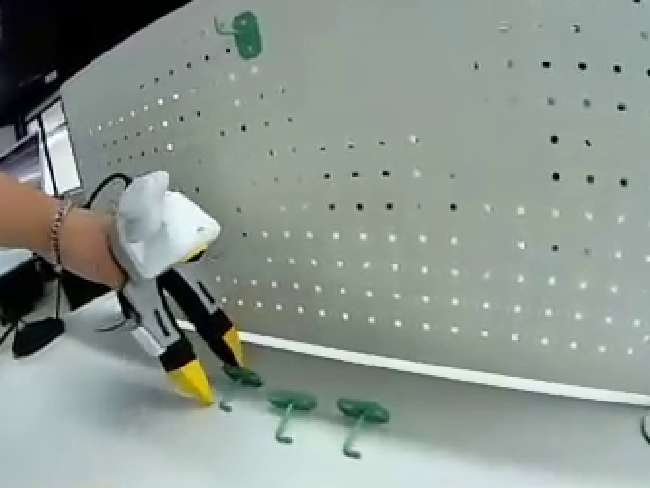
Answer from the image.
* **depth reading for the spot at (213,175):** 401 mm
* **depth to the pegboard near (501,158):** 271 mm
